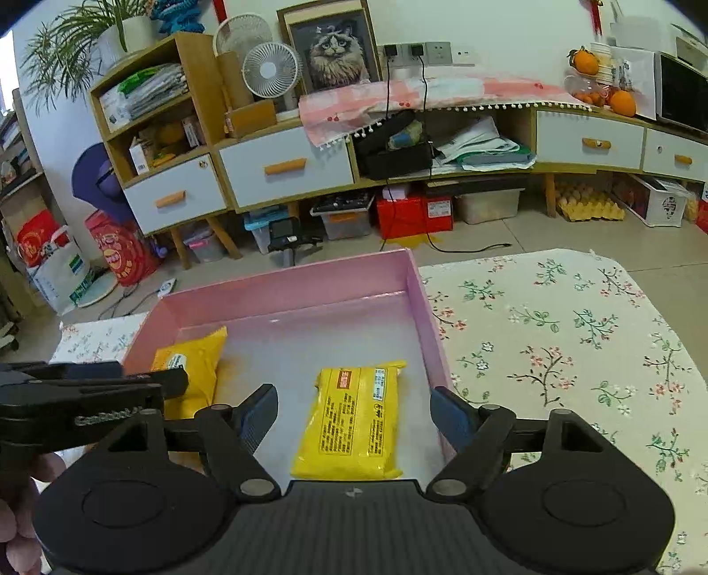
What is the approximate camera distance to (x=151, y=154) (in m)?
0.830

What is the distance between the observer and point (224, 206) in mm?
903

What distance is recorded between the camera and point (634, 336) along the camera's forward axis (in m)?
0.200

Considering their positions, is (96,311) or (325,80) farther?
(96,311)

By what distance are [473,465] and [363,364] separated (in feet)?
0.584

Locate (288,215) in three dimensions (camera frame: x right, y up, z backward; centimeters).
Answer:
(-20.7, 29.8, -96.5)

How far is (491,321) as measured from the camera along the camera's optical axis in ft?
0.814

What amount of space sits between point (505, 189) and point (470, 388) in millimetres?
864

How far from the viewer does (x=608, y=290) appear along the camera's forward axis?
24.6cm

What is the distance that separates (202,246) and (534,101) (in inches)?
45.03

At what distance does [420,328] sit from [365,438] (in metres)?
0.098

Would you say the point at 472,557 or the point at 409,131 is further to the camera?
the point at 409,131

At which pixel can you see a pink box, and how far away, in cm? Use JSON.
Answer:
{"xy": [283, 283], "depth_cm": 28.1}

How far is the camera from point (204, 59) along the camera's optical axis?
67.7 cm

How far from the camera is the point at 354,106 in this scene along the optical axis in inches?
28.70

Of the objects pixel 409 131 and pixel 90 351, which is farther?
pixel 409 131

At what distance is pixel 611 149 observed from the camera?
2.312 ft

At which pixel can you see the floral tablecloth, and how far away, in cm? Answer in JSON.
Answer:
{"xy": [575, 345], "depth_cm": 21.1}

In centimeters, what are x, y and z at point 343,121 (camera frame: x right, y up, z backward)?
(-3.2, 49.0, -74.2)
